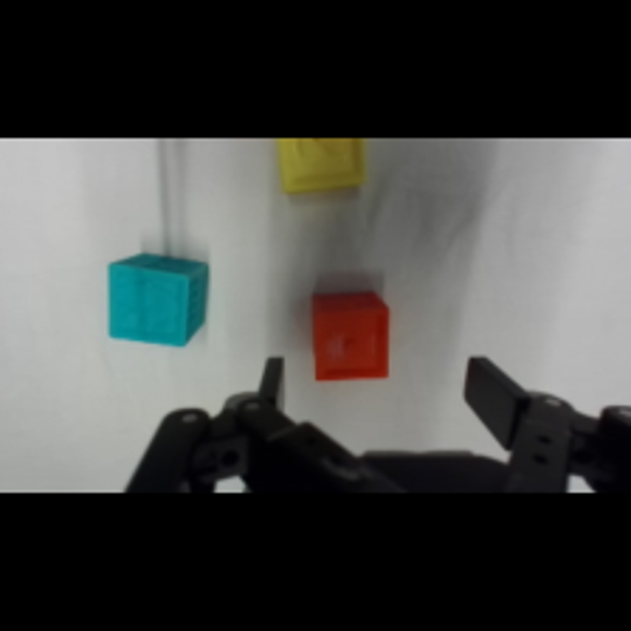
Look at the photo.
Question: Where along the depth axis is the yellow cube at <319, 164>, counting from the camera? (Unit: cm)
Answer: It's 21.7 cm away.

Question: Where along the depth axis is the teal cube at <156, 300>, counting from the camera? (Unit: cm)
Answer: It's 24.3 cm away.

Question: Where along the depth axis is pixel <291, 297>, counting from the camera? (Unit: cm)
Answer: It's 29.3 cm away.

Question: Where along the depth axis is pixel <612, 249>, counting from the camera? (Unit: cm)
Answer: It's 28.5 cm away.

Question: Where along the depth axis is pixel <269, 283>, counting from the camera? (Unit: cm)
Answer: It's 29.0 cm away.

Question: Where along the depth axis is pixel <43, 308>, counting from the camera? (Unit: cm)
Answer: It's 29.4 cm away.

